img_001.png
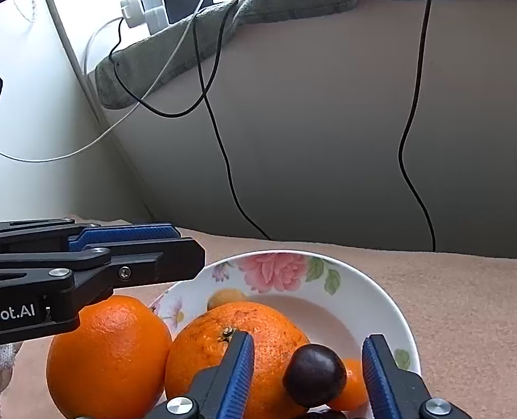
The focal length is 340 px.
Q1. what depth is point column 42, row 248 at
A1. About 14.9 centimeters

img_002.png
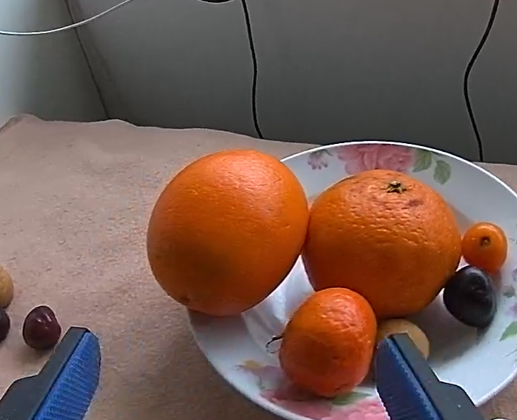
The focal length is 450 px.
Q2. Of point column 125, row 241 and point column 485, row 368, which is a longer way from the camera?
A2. Point column 125, row 241

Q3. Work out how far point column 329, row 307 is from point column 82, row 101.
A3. About 54.9 centimeters

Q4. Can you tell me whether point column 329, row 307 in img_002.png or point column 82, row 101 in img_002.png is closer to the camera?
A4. Point column 329, row 307 in img_002.png

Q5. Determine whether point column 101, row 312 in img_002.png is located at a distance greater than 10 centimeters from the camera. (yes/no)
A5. Yes

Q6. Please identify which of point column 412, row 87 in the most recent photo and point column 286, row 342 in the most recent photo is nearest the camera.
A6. Point column 286, row 342 in the most recent photo

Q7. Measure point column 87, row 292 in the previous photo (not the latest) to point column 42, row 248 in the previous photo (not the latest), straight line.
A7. About 7.3 centimeters

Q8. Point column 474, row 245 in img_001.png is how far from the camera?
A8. About 32.9 centimeters

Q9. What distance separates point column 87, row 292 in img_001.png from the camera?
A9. About 10.1 centimeters

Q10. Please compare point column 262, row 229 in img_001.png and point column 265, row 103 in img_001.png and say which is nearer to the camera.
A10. Point column 265, row 103 in img_001.png

